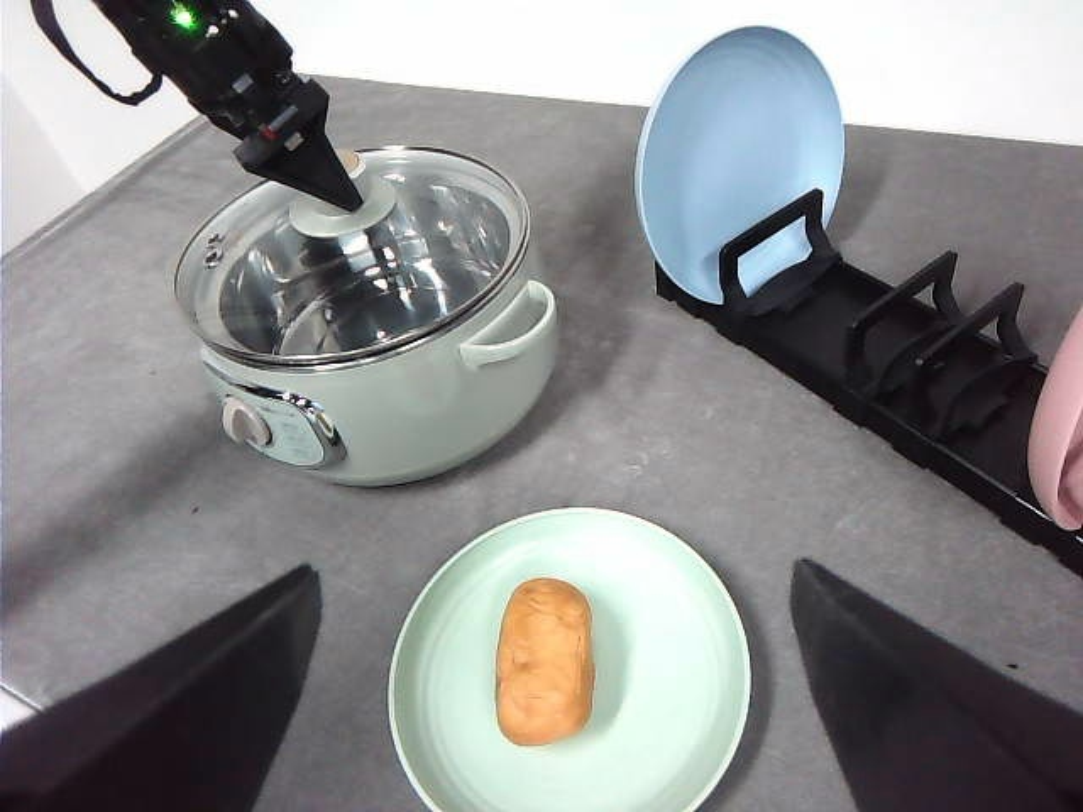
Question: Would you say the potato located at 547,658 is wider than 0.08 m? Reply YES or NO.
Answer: NO

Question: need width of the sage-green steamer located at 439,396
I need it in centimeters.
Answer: around 21.0 cm

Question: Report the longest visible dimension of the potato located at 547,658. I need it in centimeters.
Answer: around 8.5 cm

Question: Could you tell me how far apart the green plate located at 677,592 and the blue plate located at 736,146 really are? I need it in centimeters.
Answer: around 34.7 cm

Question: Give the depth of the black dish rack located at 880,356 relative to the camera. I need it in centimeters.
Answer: around 55.3 cm

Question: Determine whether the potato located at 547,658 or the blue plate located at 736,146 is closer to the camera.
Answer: the potato

